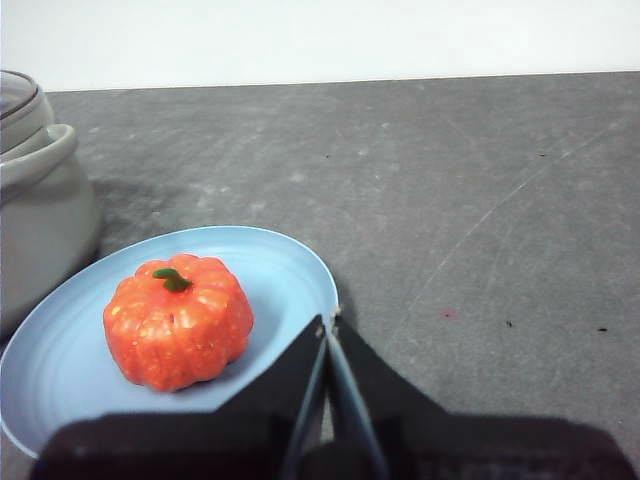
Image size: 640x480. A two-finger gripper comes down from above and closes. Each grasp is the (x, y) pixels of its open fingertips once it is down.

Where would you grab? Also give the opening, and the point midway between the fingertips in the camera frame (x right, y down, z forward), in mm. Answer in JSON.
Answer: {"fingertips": [[92, 348], [251, 284]], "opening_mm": 90, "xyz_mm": [-86, 43, 256]}

